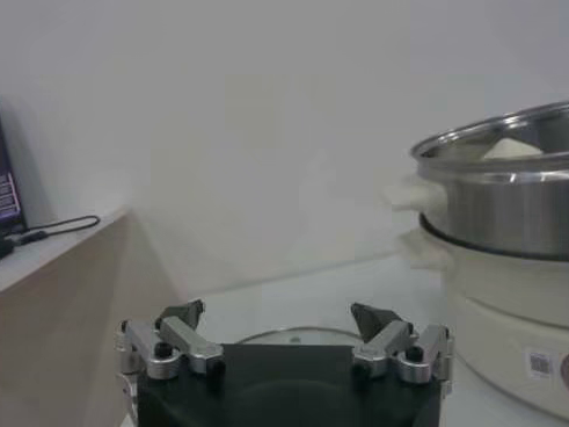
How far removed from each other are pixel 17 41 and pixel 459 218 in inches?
29.96

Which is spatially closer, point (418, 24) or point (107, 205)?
point (418, 24)

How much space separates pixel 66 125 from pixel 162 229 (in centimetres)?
25.4

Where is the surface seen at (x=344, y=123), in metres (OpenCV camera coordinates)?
(0.100, -0.149, 0.648)

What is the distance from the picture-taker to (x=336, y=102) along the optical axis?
2.108 feet

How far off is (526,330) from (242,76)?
0.532 meters

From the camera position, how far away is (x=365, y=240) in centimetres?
68.2

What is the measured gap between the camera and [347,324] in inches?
19.62

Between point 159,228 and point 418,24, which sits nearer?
point 418,24

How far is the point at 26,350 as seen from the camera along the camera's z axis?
0.773 metres

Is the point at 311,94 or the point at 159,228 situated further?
the point at 159,228

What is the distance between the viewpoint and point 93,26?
637 millimetres

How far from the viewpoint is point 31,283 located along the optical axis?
73.7 cm

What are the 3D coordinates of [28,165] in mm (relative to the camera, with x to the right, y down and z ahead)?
(-482, -90, 689)

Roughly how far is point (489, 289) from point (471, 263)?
0.024 m

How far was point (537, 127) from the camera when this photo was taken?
1.447 feet

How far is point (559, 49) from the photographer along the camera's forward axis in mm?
628

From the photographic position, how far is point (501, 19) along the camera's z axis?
61.8 centimetres

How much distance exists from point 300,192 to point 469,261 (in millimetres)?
384

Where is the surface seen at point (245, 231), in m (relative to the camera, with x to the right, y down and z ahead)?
(-0.072, 0.033, 0.692)

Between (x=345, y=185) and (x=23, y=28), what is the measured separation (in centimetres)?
62.6
